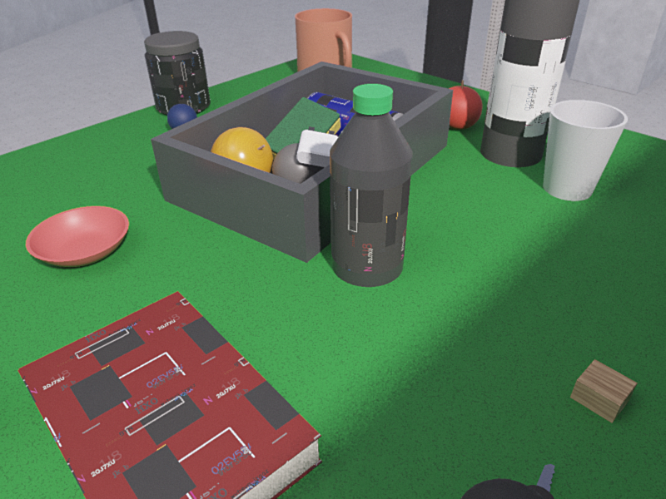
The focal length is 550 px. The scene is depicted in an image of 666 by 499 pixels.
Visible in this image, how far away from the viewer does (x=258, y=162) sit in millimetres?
587

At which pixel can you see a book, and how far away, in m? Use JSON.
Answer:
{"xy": [169, 412], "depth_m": 0.350}

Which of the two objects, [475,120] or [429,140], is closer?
[429,140]

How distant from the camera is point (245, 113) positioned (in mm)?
651

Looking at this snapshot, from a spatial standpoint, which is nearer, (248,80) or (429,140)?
(429,140)

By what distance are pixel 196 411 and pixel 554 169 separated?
17.66 inches

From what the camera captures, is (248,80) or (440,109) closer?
(440,109)

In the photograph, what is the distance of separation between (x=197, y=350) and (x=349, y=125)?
0.21 meters

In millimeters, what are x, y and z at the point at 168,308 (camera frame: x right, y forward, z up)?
(-129, 428, -46)

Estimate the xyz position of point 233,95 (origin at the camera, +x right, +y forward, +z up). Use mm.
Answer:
(-158, 866, 244)

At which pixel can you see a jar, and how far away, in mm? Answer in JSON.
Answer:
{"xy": [176, 71], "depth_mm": 754}

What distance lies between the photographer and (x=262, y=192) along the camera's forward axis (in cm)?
50.4

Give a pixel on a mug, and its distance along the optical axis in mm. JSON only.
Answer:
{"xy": [324, 37], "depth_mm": 850}

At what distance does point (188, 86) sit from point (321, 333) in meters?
0.48

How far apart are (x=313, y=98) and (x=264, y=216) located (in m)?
0.25

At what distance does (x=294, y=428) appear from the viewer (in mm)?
339

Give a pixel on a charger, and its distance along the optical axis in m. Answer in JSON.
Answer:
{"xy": [315, 147], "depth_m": 0.558}

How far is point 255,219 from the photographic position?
0.53m

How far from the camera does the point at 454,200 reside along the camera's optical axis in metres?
0.60

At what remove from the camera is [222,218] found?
1.846 feet

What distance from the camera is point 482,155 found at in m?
0.69
